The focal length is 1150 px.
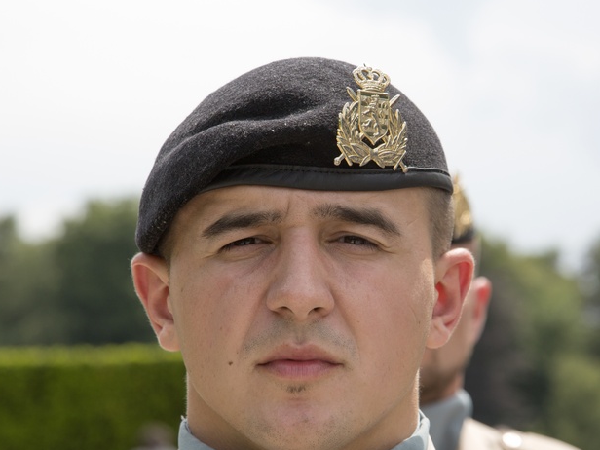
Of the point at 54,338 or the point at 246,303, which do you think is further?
the point at 54,338

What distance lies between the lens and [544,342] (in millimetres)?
53003

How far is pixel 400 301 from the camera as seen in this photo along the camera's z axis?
1.92 metres

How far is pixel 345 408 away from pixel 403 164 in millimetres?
429

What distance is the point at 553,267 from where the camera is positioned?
65461 mm

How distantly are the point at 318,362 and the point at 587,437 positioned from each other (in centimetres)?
4312

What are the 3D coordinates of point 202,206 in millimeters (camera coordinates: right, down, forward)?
(-167, -31, 1975)

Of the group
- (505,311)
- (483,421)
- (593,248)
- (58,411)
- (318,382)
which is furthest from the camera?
(593,248)

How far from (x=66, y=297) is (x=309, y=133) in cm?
5619

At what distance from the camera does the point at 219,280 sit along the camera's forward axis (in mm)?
1917

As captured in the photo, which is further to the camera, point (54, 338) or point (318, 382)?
point (54, 338)

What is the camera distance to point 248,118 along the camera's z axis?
6.55 feet

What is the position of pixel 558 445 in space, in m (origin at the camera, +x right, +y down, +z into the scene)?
(0.89, 0.76, 3.91)

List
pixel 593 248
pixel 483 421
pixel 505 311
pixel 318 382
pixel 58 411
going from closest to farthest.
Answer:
pixel 318 382, pixel 58 411, pixel 483 421, pixel 505 311, pixel 593 248

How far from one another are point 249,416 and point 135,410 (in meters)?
17.1

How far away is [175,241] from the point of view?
6.65ft

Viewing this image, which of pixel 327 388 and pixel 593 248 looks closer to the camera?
pixel 327 388

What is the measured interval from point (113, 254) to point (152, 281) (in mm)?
54737

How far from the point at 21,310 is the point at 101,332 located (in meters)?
6.22

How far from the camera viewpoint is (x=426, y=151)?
2.04 m

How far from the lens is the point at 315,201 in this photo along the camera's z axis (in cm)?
191

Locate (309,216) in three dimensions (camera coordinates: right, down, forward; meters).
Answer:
(0.02, -0.01, 1.90)

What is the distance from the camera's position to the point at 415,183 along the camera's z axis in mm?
1988
